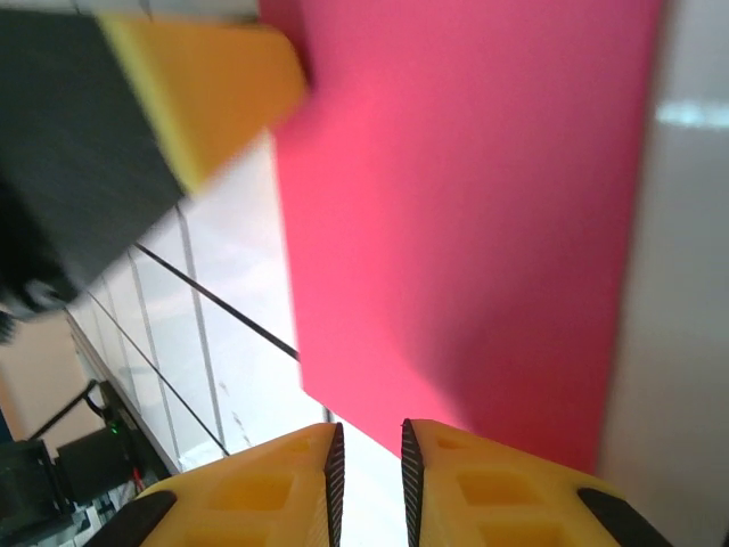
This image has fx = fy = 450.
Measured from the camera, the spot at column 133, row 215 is 9.1 cm away.
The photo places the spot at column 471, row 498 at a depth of 6.8 cm.
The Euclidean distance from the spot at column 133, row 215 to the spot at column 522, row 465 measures 8.6 cm.
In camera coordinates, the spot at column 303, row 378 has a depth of 15.2 cm.
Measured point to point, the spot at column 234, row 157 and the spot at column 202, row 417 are 21.2 cm apart.
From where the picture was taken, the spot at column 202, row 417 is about 26.3 cm away.
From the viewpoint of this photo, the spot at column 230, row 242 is 16.7 cm away.
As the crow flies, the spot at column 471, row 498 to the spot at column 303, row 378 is 9.2 cm.
